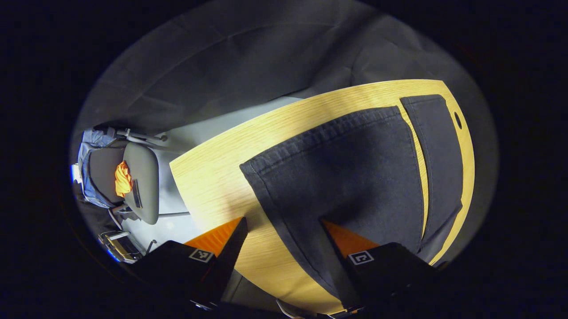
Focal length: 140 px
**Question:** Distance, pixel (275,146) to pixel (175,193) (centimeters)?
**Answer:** around 140.5 centimeters

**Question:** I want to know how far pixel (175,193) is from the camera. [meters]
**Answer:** around 1.034 meters

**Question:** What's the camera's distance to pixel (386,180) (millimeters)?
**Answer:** around 138 millimeters

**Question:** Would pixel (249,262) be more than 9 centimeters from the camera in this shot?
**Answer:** yes

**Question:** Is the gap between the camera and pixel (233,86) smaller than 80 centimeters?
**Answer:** yes

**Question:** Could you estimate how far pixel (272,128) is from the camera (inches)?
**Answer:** around 5.9 inches

